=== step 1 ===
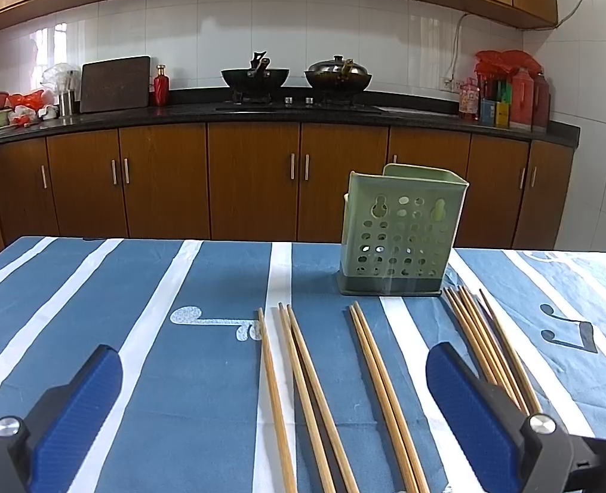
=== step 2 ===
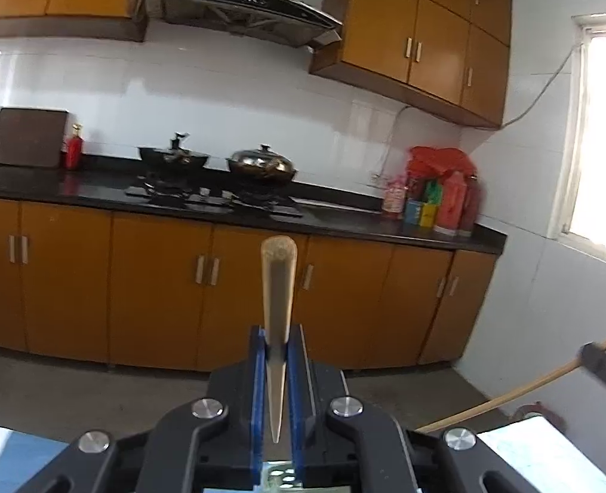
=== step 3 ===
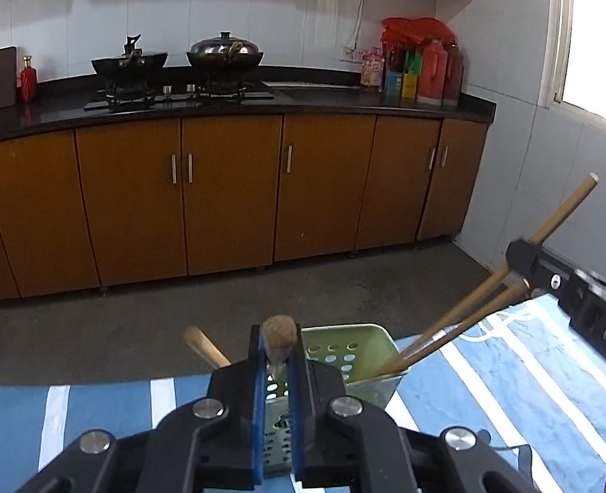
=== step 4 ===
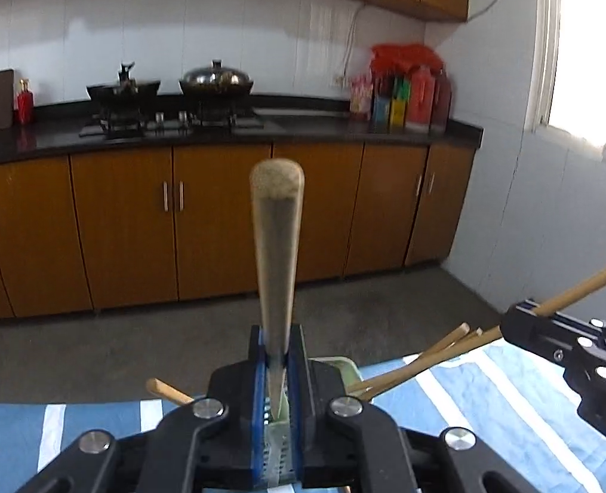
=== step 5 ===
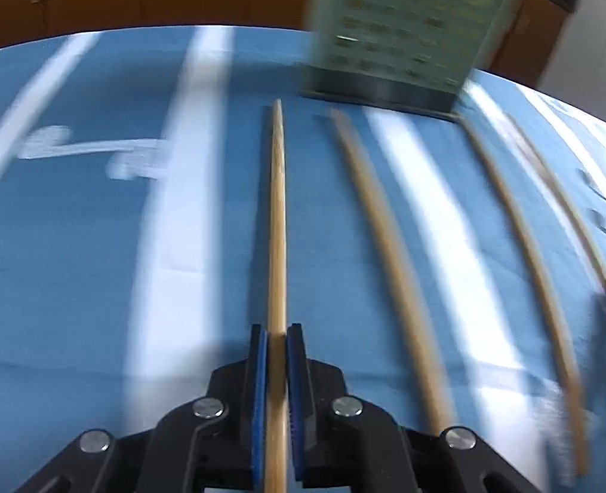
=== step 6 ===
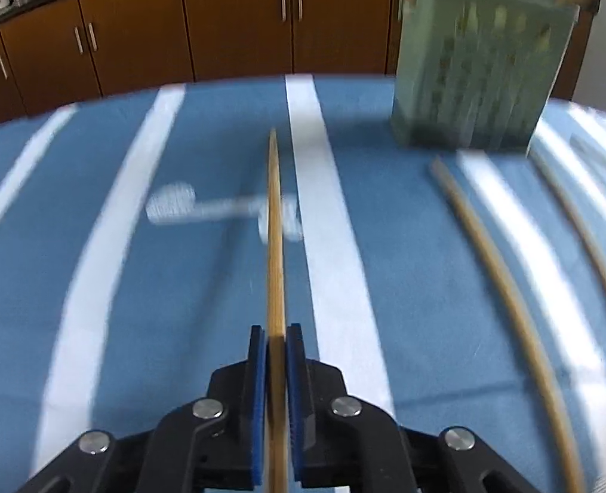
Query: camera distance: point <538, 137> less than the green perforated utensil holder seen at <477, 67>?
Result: no
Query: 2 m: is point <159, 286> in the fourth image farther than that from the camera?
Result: no
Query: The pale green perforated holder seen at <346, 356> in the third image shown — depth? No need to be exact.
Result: approx. 0.31 m
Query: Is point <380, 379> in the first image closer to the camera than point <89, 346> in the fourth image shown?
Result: yes
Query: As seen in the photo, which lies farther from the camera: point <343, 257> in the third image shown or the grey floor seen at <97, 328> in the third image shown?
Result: point <343, 257> in the third image shown
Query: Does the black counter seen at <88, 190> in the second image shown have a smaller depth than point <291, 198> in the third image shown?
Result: yes
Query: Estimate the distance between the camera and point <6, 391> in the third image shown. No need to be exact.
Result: approx. 0.32 m
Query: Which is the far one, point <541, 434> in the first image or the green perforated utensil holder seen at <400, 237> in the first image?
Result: the green perforated utensil holder seen at <400, 237> in the first image
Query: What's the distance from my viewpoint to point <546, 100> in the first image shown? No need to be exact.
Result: approx. 1.68 m
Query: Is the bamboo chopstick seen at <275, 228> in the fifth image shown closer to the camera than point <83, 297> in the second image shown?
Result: yes
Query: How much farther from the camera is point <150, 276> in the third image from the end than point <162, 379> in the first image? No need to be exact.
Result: 1.13 m
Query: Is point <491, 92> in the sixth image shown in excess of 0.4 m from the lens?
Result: no
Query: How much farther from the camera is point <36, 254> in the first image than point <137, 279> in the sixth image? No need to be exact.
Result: 0.28 m
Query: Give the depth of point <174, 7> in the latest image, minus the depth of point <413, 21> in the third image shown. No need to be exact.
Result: -0.72 m
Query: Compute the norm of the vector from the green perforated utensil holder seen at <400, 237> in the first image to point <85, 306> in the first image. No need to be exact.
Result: approx. 0.37 m
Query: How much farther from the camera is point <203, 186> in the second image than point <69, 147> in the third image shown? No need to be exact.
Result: 0.49 m
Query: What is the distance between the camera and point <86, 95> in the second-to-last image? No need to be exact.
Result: approx. 0.21 m
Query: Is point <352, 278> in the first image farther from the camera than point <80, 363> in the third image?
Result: no
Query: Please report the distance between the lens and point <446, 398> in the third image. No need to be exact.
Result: approx. 0.42 m
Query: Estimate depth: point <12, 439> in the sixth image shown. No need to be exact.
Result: approx. 0.11 m
